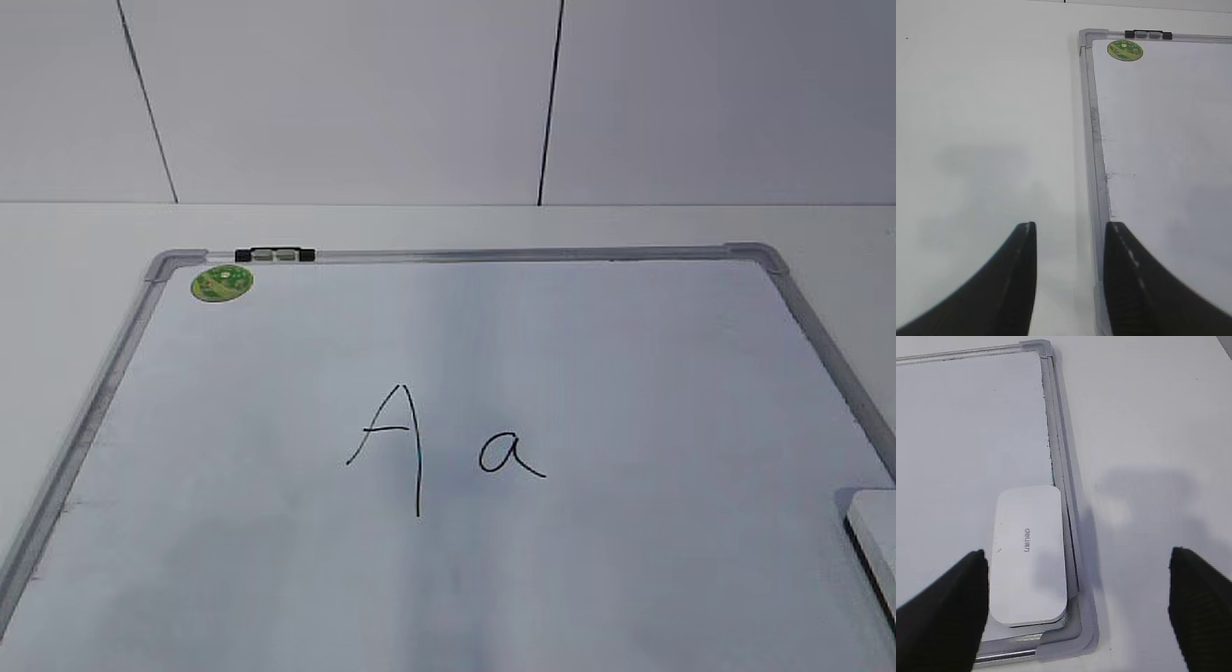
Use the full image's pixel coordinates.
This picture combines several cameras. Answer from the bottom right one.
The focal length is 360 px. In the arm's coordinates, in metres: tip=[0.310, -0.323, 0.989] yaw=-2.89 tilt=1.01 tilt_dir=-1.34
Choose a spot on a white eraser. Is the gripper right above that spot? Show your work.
White eraser: pixel (1028, 554)
Spot straight below the gripper: (1065, 663)
Error right in the image ≈ -0.032 m
Error up in the image ≈ 0.080 m
Image right, in the arm's axes = (cos(yaw), sin(yaw)) = (cos(-2.89), sin(-2.89)) = (-0.969, -0.249)
Image up, in the arm's axes = (-sin(yaw), cos(yaw)) = (0.249, -0.969)
Move = error right * image right + error up * image up = -0.032 * (-0.969, -0.249) + 0.080 * (0.249, -0.969) = (0.051, -0.070) m
Goal = tip + move = (0.310, -0.323) + (0.051, -0.070) = (0.361, -0.393) m
Length of the move = sqrt(0.051^2 + (-0.070)^2) = 0.087 m
Lined up (within 0.02 m)? 0.087 >= 0.02, so no
